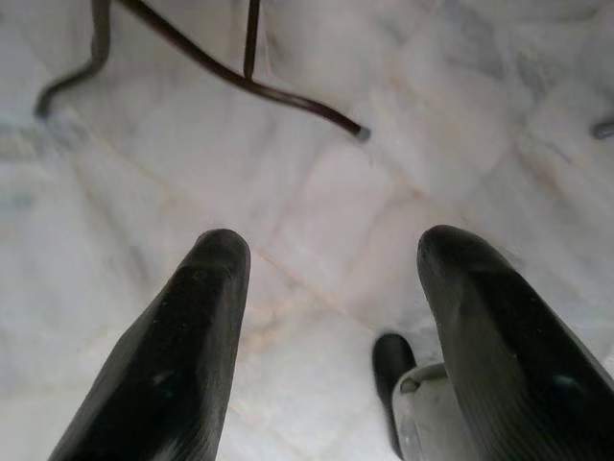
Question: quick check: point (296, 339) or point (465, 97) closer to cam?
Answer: Point (296, 339)

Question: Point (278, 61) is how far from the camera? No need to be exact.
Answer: 0.77 metres

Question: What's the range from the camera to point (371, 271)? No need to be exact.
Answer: 0.67 metres

